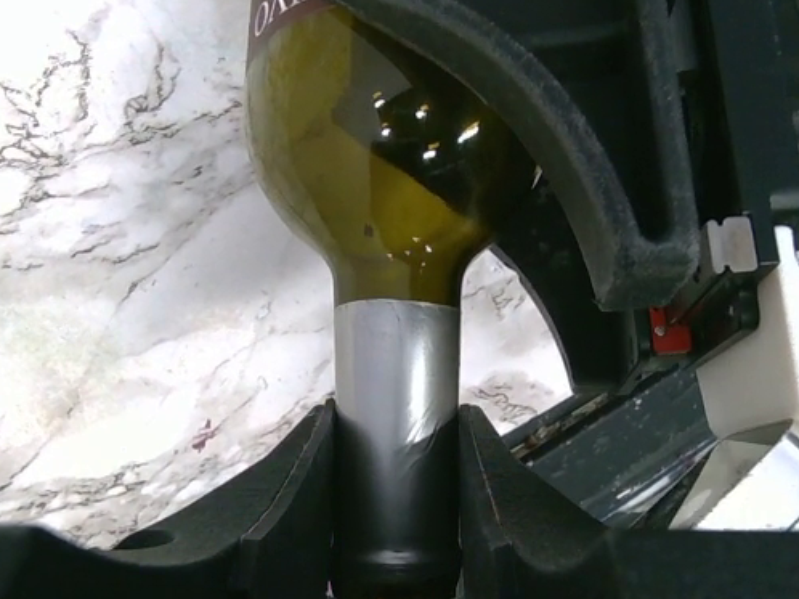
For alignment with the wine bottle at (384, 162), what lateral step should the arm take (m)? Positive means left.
+0.002
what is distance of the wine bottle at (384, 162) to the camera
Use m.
0.126
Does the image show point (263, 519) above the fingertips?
no
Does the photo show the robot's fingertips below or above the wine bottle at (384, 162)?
below
